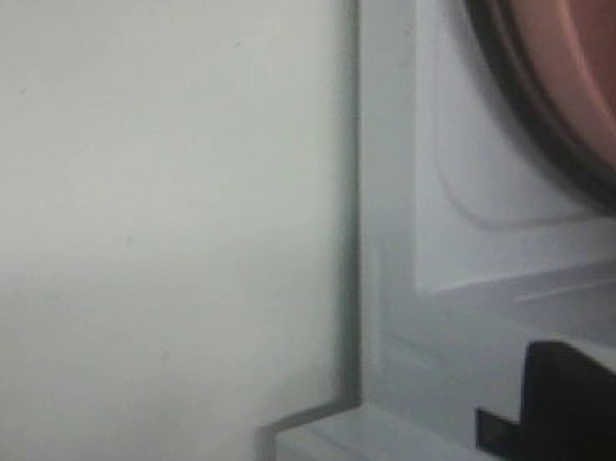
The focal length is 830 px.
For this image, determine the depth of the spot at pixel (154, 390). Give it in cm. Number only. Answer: 27.6
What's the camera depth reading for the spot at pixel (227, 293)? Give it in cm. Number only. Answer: 28.5
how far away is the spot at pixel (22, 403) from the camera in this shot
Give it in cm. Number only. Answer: 25.1
